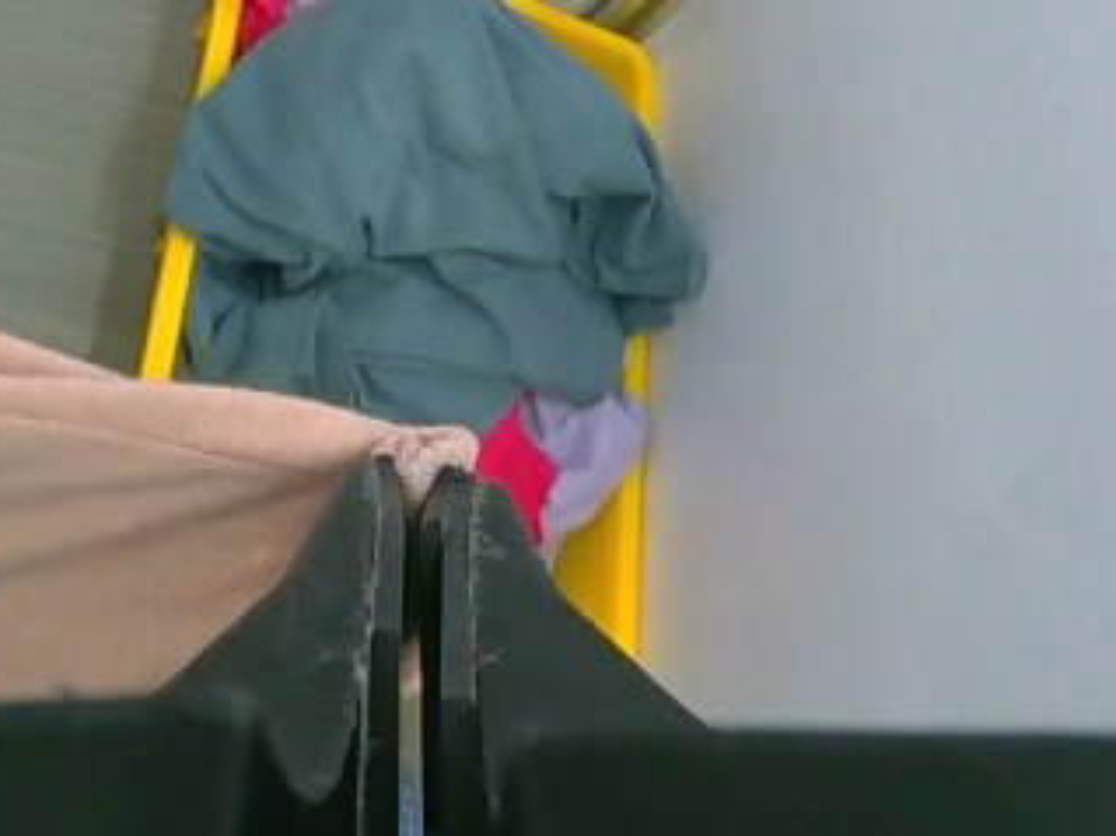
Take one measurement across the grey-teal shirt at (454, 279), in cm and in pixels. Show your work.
Physical span: about 22.3 cm
Endpoints: (228, 78), (594, 404)
Span in the image = sqrt((594 - 228)^2 + (404 - 78)^2) = 490 px
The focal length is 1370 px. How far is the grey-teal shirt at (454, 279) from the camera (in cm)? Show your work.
Distance = focal length * physical span / span in the image = 1370 * 22.3 / 490 = 62.3 cm
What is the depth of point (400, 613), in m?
0.101
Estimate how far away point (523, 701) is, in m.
0.083
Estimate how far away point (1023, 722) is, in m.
0.434
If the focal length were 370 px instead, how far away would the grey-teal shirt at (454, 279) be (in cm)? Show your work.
Distance = focal length * physical span / span in the image = 370 * 22.3 / 490 = 16.8 cm
